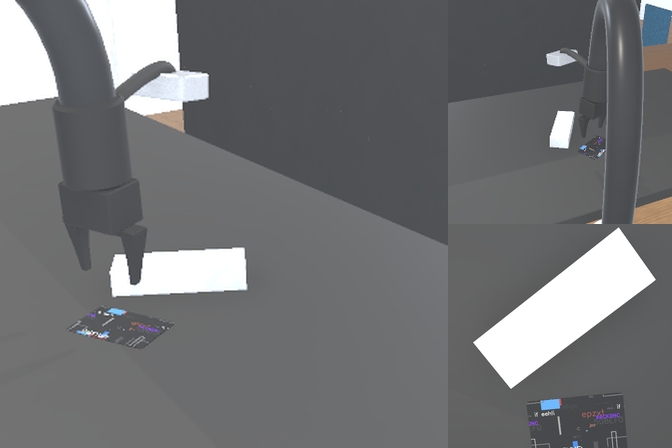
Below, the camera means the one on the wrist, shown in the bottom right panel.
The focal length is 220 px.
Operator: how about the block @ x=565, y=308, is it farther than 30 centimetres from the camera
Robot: no
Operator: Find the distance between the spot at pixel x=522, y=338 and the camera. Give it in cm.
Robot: I'd say 16.5 centimetres.
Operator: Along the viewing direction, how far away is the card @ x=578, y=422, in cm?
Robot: It's about 19.9 centimetres away.
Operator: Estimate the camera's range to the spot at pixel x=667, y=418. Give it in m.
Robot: Roughly 0.197 metres from the viewpoint.
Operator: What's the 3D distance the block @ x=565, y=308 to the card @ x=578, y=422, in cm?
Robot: Approximately 10.4 centimetres.
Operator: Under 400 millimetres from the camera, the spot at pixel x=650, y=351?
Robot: yes
